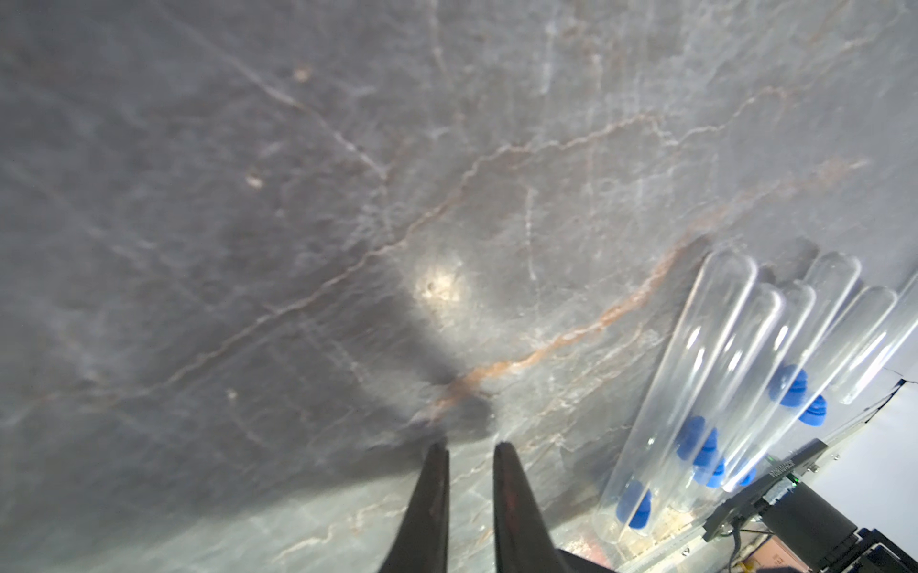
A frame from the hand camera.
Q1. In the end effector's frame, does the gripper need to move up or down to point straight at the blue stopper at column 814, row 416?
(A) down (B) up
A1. (A) down

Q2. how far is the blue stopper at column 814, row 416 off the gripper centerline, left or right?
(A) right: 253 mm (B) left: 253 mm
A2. (A) right: 253 mm

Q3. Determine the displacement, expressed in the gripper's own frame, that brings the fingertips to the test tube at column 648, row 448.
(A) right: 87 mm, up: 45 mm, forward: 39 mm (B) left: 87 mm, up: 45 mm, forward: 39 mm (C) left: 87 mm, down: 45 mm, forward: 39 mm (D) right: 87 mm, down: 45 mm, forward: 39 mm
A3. (D) right: 87 mm, down: 45 mm, forward: 39 mm

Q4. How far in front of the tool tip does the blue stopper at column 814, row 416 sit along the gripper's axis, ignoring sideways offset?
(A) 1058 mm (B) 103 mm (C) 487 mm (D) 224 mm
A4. (B) 103 mm

